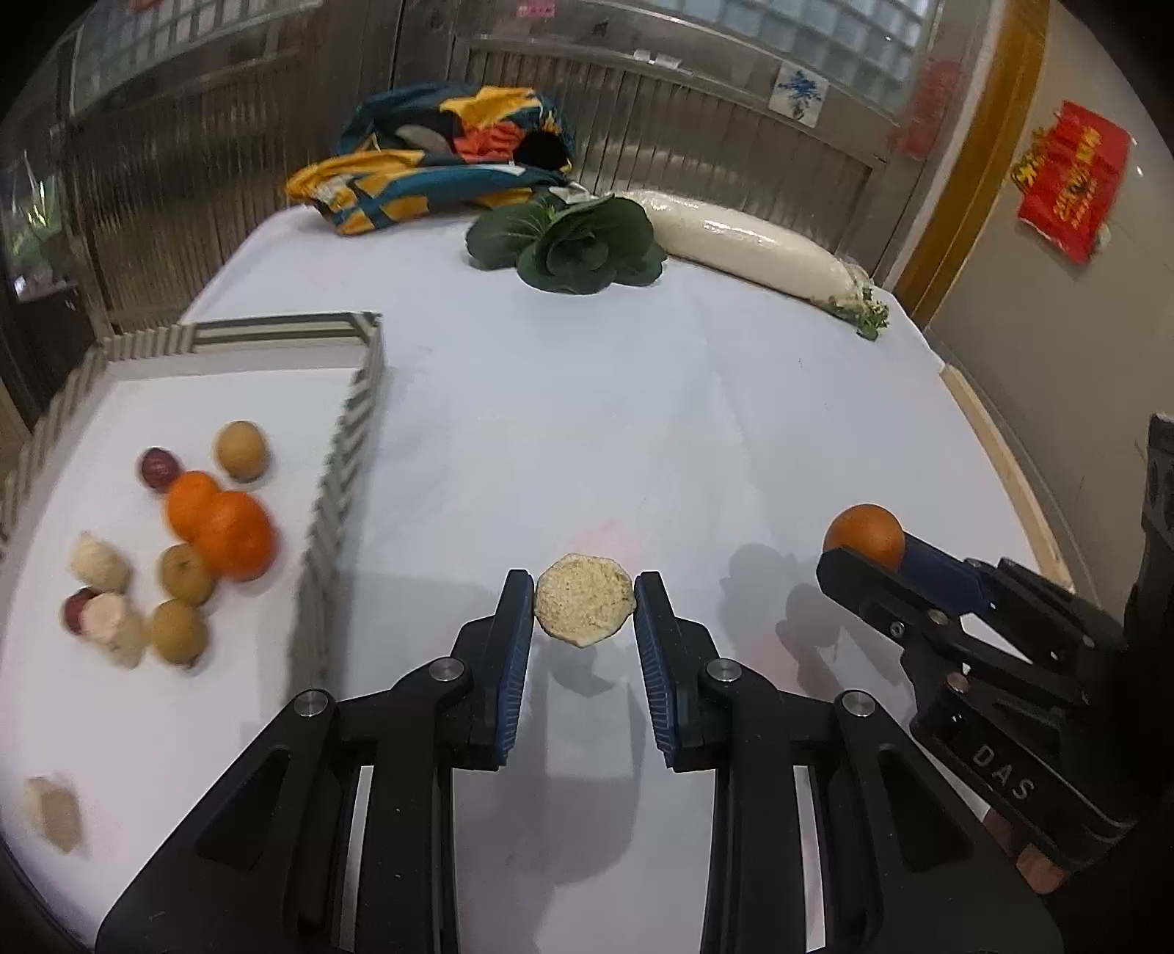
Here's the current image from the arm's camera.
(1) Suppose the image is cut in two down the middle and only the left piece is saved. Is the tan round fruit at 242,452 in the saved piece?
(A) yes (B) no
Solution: (A) yes
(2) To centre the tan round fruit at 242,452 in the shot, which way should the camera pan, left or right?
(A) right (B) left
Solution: (B) left
